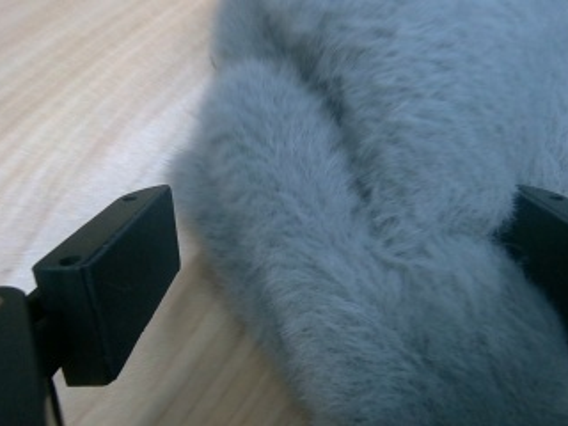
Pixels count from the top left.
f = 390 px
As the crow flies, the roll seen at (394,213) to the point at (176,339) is 6.8cm.
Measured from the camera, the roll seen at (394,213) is 8.5cm away.
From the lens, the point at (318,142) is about 9.1cm away.
